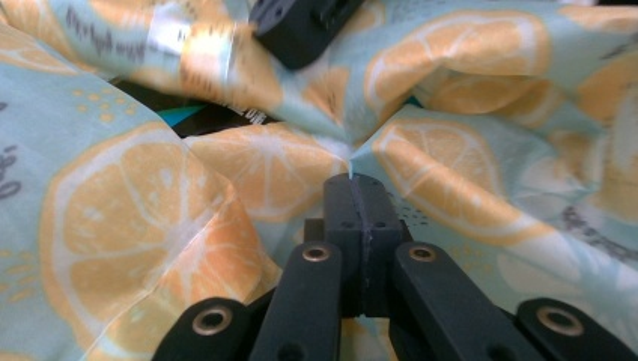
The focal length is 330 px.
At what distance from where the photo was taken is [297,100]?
0.137 metres

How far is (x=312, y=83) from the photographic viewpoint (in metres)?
0.140

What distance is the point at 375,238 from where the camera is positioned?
3.03 inches

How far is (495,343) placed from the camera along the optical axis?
0.153ft

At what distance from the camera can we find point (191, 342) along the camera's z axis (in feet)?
0.165

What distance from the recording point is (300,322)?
2.08 inches

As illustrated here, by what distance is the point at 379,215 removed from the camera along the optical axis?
8.3cm

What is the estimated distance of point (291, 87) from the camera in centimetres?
13.6

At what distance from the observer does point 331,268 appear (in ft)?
0.213

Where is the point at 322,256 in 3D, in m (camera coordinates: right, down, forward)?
(0.001, 0.016, 0.070)

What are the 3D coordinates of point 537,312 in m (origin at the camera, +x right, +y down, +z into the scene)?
(0.038, 0.023, 0.056)

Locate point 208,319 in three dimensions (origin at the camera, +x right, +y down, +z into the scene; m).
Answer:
(-0.019, 0.024, 0.056)
